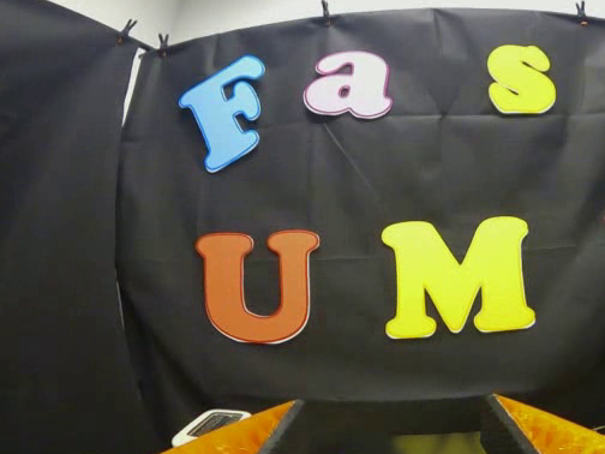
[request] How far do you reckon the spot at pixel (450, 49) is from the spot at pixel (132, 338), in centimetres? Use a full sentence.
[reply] The Euclidean distance from the spot at pixel (450, 49) to the spot at pixel (132, 338) measures 118.1 cm.
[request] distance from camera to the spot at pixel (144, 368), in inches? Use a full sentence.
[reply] The estimated depth of the spot at pixel (144, 368) from the camera is 35.5 in.
